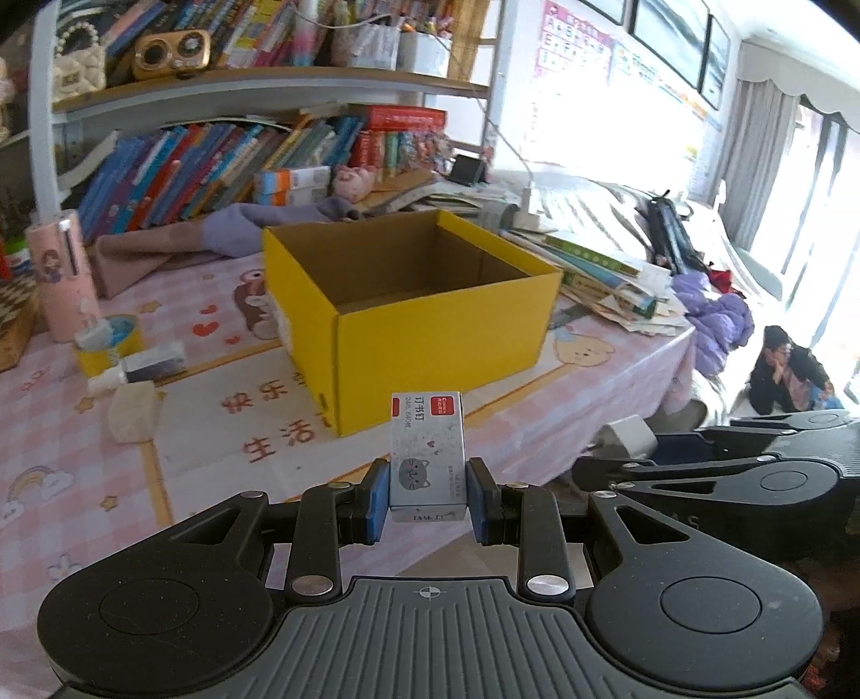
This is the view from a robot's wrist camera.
How do I get the adapter @ <626, 436> to the location of the open yellow cardboard box @ <430, 328>? Answer in camera directions: left/right, up/down, forward/back. In inches, please.
Answer:
left 4.2 in, up 2.7 in, forward 4.7 in
Going by the photo, to move the open yellow cardboard box @ <430, 328> to where the small tube @ <143, 366> is, would you go right or left?
Answer:
left
Measured from the camera, is the adapter @ <626, 436> closer or farther than the tape roll @ <109, 344>?
Answer:
closer
depth check: moving the small white staple box @ <427, 455> to the small tube @ <143, 366>, does it go closer to the camera or farther from it?
Answer:
farther
I need the small white staple box @ <427, 455> at the adapter @ <626, 436>. Do I move it left or right in the picture?
Answer:
right
